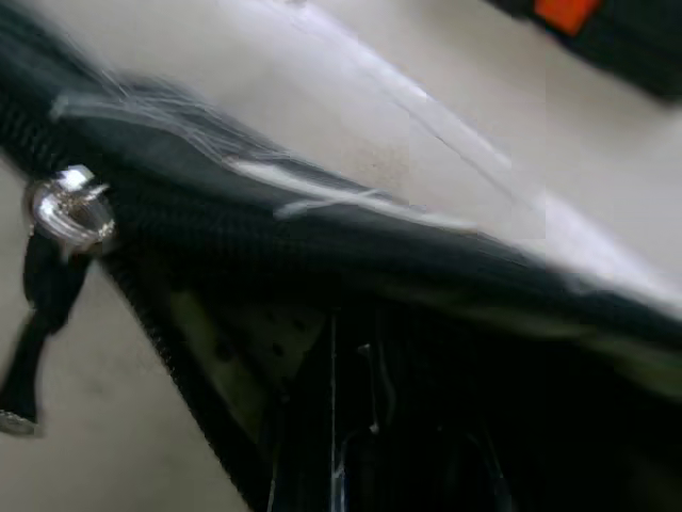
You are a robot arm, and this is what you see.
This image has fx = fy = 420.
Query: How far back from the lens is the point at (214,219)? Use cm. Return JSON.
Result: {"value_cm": 6.3}
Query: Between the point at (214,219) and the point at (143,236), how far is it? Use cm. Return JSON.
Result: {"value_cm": 1.2}
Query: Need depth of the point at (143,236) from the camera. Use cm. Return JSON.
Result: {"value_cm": 6.5}
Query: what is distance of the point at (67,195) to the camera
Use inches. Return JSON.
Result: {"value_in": 2.5}
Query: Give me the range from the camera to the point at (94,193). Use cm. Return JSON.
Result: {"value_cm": 6.5}
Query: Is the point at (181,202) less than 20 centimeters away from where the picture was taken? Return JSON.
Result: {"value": true}
